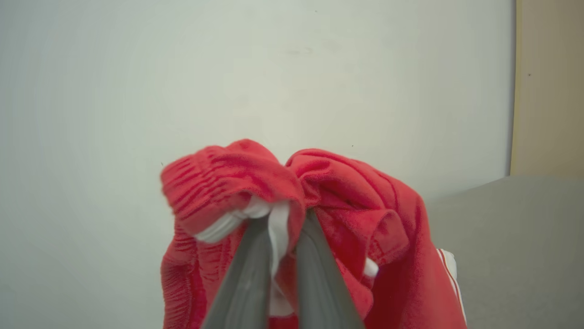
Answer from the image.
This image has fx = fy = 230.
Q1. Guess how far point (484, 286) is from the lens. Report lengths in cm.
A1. 29.3 centimetres

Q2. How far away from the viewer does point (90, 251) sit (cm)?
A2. 52.6 centimetres

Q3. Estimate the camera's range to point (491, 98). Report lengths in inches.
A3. 32.8 inches

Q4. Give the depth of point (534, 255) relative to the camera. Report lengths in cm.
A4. 31.7 centimetres

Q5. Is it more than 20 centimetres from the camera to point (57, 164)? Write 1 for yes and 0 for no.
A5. 1

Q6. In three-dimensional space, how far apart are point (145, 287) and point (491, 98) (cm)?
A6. 131.1 centimetres

